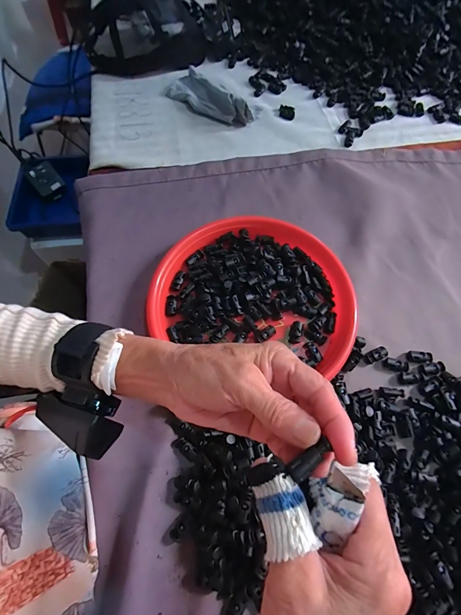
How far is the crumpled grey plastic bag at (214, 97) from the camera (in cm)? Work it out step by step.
Edge pixels: (176, 80), (252, 121)
Physical span ~ 15.7 cm
Apparent span = sqrt((252 - 176)**2 + (121 - 80)**2) = 86 px
Focal length ~ 310 px
Distance from the camera = focal length * physical span / apparent span = 310 * 15.7 / 86 = 56.6 cm
